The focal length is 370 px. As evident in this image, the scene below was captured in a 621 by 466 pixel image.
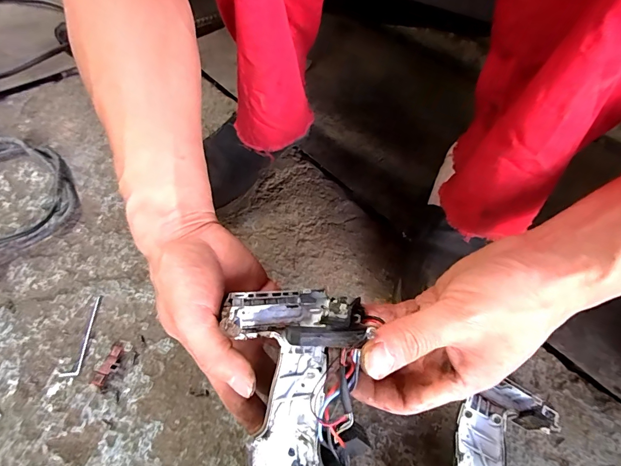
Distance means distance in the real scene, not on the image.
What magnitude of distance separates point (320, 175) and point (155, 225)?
0.310 meters

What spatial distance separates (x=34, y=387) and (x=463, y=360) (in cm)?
39.3

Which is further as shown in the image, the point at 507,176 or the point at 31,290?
the point at 31,290

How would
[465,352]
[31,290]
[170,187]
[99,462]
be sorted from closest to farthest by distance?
1. [465,352]
2. [170,187]
3. [99,462]
4. [31,290]

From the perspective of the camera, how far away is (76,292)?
418 mm

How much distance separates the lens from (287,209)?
1.631ft

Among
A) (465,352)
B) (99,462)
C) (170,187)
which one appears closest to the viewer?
(465,352)

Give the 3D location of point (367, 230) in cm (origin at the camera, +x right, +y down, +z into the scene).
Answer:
(7.4, -0.4, 48.1)

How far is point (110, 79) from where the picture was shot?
275 millimetres

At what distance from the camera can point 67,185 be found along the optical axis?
495mm

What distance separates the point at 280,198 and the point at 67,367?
309mm

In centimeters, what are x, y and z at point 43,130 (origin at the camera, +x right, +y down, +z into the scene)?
(-42.2, -16.2, 58.1)

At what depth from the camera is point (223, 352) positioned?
0.239 m

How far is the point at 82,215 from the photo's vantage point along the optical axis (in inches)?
18.85

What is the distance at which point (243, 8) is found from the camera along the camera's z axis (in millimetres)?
285

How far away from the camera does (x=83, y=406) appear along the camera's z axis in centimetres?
34.7

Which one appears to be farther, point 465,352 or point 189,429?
point 189,429

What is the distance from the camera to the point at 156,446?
0.330 meters

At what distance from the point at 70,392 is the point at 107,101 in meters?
0.277

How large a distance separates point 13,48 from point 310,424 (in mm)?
840

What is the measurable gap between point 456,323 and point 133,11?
1.015 ft

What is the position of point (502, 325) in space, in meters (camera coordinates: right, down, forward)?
(0.106, 0.051, 0.205)
